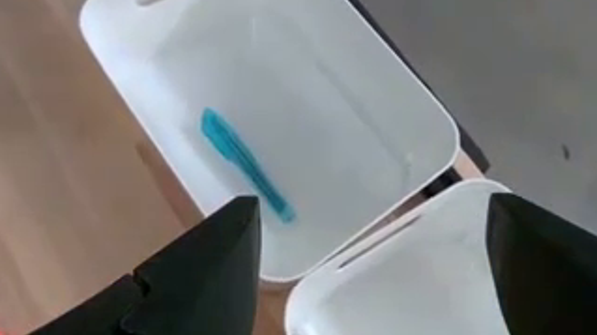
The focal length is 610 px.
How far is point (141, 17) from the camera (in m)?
0.37
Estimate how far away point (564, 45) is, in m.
1.57
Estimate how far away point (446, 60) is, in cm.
149.7
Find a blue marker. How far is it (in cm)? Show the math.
Position in the image: (240, 160)
Endpoints: (202, 113), (293, 217)
Apparent size = √((293 - 202)² + (217 - 113)²) = 138 px
Actual size ≈ 8.8 cm
Distance from the camera = focal length × actual size / apparent size = 610 × 8.8 / 138 = 38.9 cm
